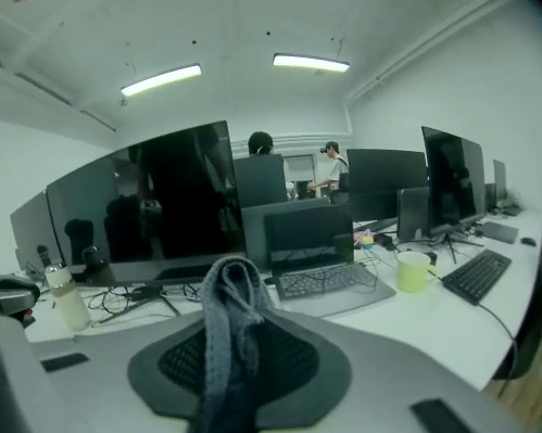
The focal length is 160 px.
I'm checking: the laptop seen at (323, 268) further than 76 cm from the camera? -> No.
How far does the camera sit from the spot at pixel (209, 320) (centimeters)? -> 7.5 cm.
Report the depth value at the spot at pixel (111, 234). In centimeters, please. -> 28.9 cm.
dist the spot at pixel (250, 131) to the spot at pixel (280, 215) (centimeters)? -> 305.3 cm.
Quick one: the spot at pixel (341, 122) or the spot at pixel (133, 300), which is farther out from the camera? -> The spot at pixel (341, 122).
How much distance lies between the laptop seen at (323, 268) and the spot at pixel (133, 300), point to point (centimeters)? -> 63.9 cm.
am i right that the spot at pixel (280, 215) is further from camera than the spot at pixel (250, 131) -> No.
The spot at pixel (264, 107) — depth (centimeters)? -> 299.8 cm.
